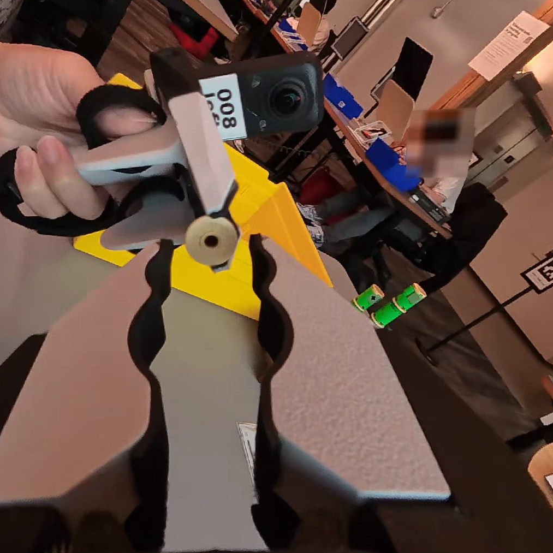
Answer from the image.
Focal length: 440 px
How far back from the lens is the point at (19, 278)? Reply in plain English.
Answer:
Seen from the camera, the point at (19, 278) lies at a depth of 13.1 in.
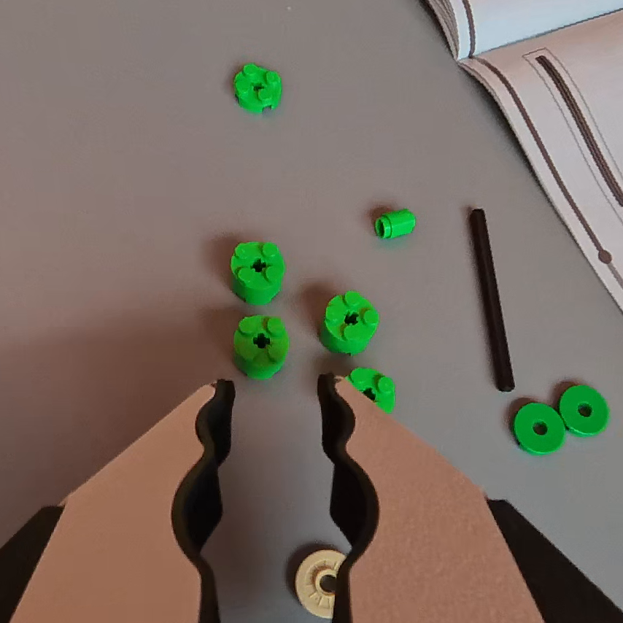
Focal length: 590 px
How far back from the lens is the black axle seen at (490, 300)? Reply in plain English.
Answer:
Seen from the camera, the black axle seen at (490, 300) lies at a depth of 7.6 in.
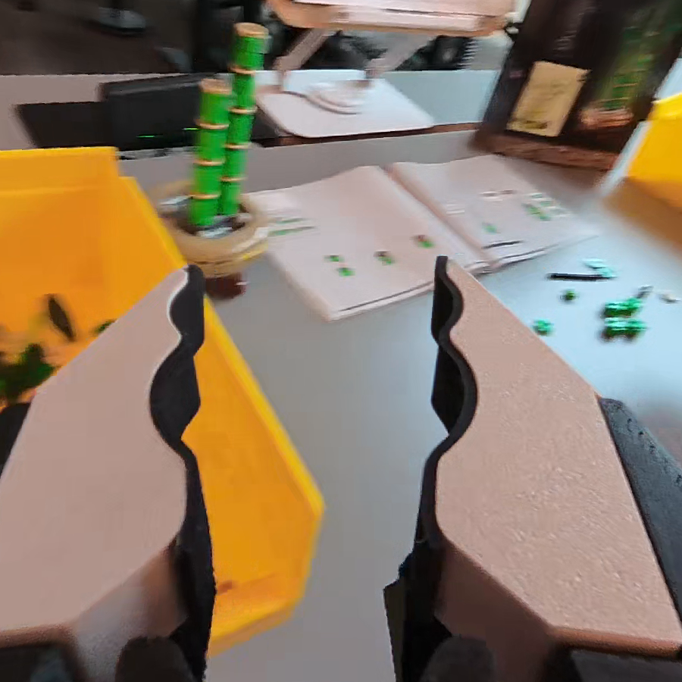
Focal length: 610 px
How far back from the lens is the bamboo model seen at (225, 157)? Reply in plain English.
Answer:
Seen from the camera, the bamboo model seen at (225, 157) lies at a depth of 16.4 in.
